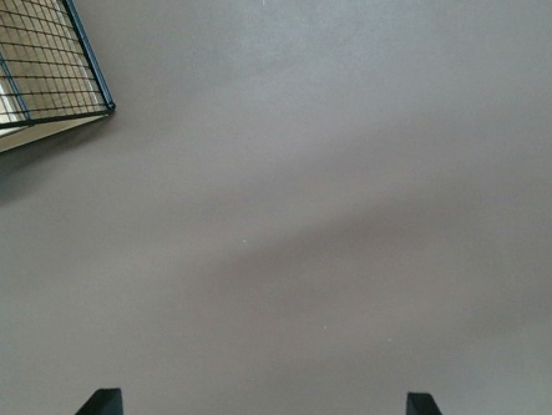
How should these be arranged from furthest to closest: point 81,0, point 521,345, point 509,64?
point 521,345
point 81,0
point 509,64

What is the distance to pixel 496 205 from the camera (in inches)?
19.68

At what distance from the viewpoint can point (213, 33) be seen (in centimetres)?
49.0

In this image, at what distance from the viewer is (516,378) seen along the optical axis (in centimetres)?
54.8

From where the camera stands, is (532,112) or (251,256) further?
(251,256)

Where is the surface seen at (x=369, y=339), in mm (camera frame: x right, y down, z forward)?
(110, 155, 555)

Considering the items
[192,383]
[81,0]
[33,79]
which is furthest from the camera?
[192,383]

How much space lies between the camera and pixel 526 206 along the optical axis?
0.50 meters

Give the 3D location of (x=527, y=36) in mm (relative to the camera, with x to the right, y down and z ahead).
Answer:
(243, -165, 457)

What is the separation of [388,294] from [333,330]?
7.8 centimetres

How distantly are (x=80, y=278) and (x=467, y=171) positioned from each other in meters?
0.45

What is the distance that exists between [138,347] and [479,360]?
40.9 cm

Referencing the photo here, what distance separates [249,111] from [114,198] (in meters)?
0.18

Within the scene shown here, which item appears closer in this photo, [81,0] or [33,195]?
[81,0]

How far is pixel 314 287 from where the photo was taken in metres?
0.55

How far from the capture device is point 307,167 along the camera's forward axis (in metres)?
0.51

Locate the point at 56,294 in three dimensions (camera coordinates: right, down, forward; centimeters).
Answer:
(-26.2, 10.5, 58.4)

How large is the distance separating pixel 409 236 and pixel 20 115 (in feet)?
1.25

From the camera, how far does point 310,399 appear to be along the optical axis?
58.4 centimetres

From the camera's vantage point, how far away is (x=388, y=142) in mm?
497

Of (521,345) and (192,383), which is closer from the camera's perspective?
(521,345)

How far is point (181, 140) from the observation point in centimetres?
52.1

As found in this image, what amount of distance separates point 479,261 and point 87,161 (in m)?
0.44
